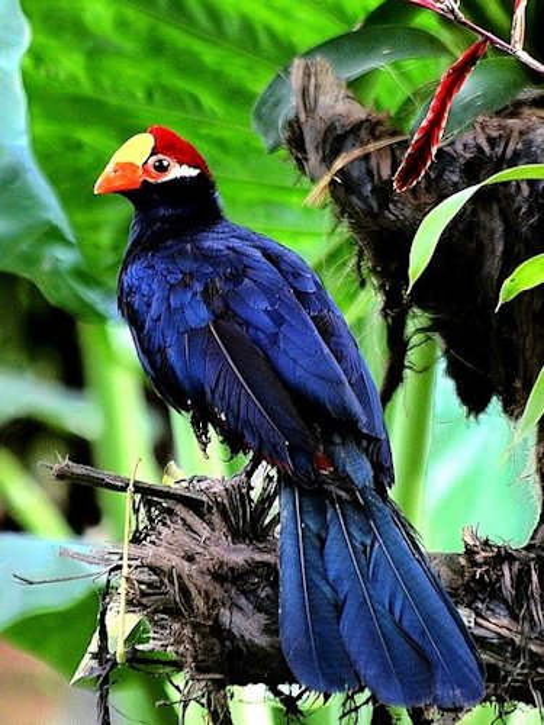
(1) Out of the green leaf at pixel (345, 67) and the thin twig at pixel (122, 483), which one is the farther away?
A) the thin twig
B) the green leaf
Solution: B) the green leaf
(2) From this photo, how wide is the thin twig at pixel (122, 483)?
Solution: 0.01 m
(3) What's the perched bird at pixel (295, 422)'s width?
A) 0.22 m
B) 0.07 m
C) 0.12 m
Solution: C) 0.12 m
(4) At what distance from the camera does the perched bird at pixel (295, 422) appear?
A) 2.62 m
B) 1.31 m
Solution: B) 1.31 m
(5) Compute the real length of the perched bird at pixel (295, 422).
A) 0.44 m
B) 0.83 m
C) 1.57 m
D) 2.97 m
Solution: A) 0.44 m
